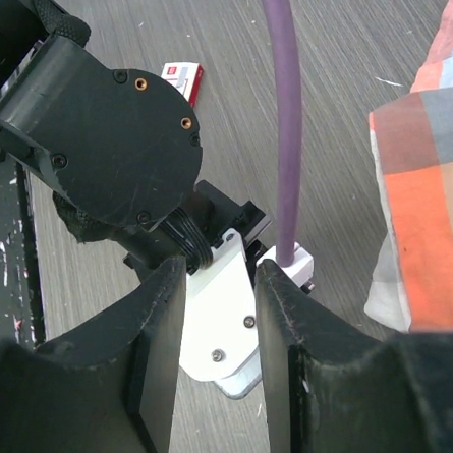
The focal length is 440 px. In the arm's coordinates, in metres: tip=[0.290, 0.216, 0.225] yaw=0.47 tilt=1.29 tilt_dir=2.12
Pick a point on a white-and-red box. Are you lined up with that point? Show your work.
White-and-red box: at (182, 73)
Spot straight below the gripper: (247, 296)
Gap right in the picture ≈ -0.096 m
Gap up in the picture ≈ 0.266 m
Picture right, in the arm's axes = (cos(yaw), sin(yaw)) = (cos(0.47), sin(0.47)) = (0.892, 0.453)
Picture up, in the arm's axes = (-sin(yaw), cos(yaw)) = (-0.453, 0.892)
Move = gap right × picture right + gap up × picture up = -0.096 × (0.892, 0.453) + 0.266 × (-0.453, 0.892) = (-0.206, 0.194) m
Goal = tip + move = (0.290, 0.216) + (-0.206, 0.194) = (0.084, 0.410) m
Length of the move = √((-0.206)² + 0.194²) = 0.283 m
Lined up (within 0.02 m)? 0.283 ≥ 0.02, so no
